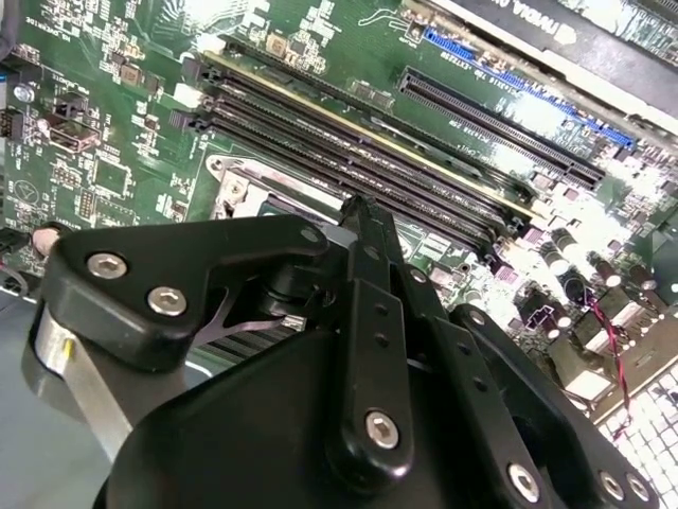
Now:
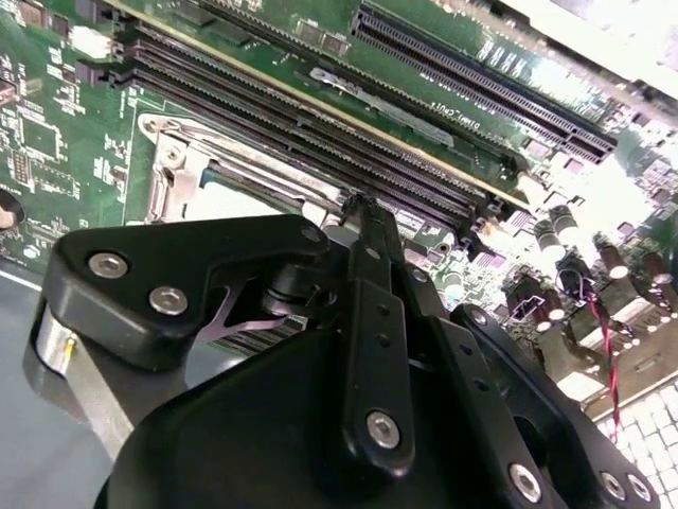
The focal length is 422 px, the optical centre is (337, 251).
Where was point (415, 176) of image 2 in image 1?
[444, 204]
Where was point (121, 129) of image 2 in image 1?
[188, 169]
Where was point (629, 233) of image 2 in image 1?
[618, 249]
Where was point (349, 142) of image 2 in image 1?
[390, 177]
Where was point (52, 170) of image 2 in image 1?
[116, 206]
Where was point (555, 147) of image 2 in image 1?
[556, 179]
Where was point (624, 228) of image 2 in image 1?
[613, 245]
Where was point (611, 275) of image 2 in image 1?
[608, 284]
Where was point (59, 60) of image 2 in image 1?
[144, 111]
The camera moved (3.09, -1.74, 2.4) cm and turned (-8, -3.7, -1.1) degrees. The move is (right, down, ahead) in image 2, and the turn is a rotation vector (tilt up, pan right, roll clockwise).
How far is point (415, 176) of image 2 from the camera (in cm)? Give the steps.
Same point in image 1: (444, 204)
Lens distortion: small
With the camera's turn undone = (444, 204) rotated by (8, 3.7, 1.1) degrees = (478, 144)
Shift in x = 478 − 415 = 63 px
Pixels from centre = 478 − 337 = 141 px
Depth = (focal length × move right − pixels from centre × move ahead) / shift = (422 × 3.09 − 141 × 2.4) / 63 = (1303.98 − 338.4) / 63 = 965.58 / 63 = 15.3 cm
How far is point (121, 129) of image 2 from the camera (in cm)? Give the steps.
Same point in image 1: (188, 169)
Lens distortion: small
With the camera's turn undone = (188, 169) rotated by (8, 3.7, 1.1) degrees = (215, 105)
Shift in x = 215 − 121 = 94 px
Pixels from centre = 215 − 337 = -122 px
Depth = (focal length × move right − pixels from centre × move ahead) / shift = (422 × 3.09 − (-122) × 2.4) / 94 = (1303.98 − (-292.8)) / 94 = 1596.78 / 94 = 17.0 cm
